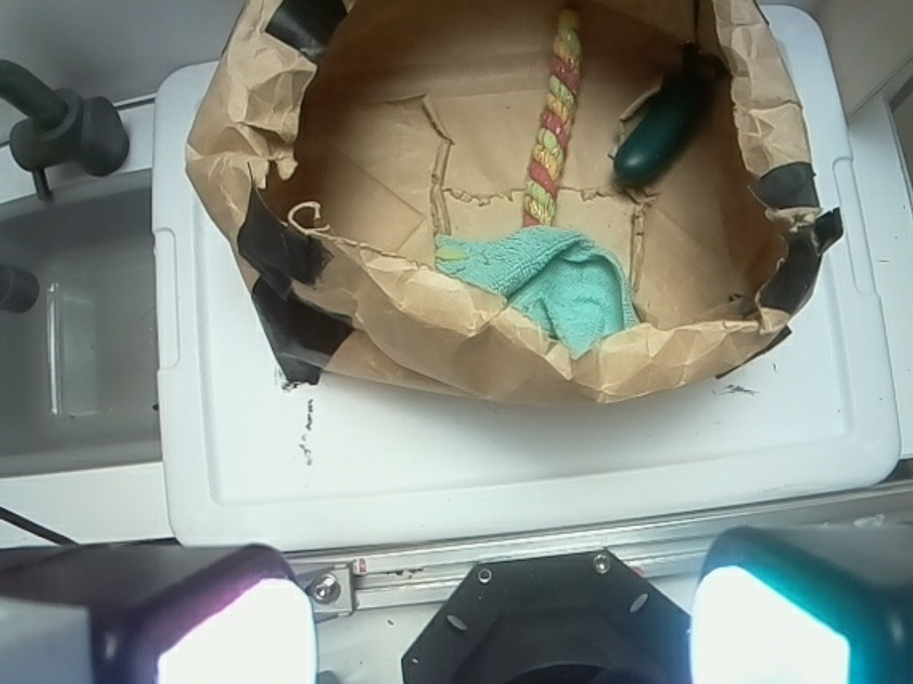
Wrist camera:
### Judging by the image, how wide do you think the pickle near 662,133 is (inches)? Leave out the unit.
1.3

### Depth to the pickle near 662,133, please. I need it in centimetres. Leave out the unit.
27.6

